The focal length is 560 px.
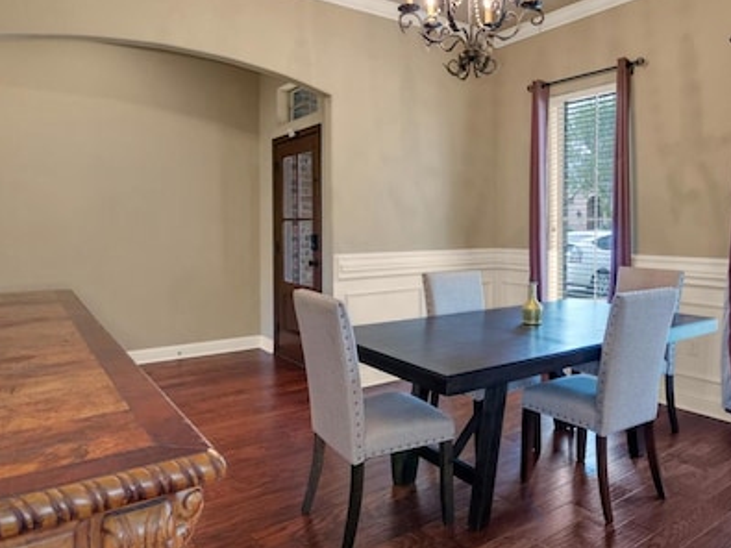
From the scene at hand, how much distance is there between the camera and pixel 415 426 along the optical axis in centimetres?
240

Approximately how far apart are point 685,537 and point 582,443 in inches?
31.4

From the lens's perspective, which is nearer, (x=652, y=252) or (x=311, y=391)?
(x=311, y=391)

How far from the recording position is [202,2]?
3.69m

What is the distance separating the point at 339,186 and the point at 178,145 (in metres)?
2.03

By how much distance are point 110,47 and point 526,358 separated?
4.76 metres

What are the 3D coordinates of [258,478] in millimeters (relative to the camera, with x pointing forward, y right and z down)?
(3017, -538, 1039)

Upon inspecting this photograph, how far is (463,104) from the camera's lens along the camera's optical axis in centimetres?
499

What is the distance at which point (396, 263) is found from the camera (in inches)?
185

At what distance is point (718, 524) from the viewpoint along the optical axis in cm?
239

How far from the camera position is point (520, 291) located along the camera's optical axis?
197 inches

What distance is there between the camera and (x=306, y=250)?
5.15 m

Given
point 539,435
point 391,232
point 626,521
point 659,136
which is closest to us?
point 626,521

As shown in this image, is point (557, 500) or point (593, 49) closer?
point (557, 500)

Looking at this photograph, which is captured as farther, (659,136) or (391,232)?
(391,232)

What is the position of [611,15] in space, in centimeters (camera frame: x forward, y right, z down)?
(403, 189, -198)

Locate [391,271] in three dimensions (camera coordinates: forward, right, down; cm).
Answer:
(467, 23, -3)

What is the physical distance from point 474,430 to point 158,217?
3.87 metres

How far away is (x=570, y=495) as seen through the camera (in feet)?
8.91

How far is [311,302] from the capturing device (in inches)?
90.3

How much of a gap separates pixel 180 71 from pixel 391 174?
8.01 feet

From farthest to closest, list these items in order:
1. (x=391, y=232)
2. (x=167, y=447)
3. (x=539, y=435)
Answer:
1. (x=391, y=232)
2. (x=539, y=435)
3. (x=167, y=447)

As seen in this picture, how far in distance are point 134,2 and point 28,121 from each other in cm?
200
